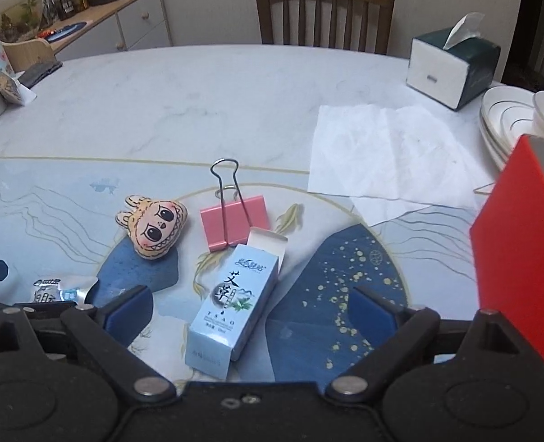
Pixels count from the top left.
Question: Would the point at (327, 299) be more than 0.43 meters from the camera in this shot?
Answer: Nope.

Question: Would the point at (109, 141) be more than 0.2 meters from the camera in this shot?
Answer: Yep.

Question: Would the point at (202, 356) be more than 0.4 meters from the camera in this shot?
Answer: Nope.

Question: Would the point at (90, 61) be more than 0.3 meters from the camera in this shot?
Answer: Yep.

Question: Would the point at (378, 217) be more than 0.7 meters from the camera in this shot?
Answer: Nope.

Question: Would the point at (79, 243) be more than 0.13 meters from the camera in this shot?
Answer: Yep.

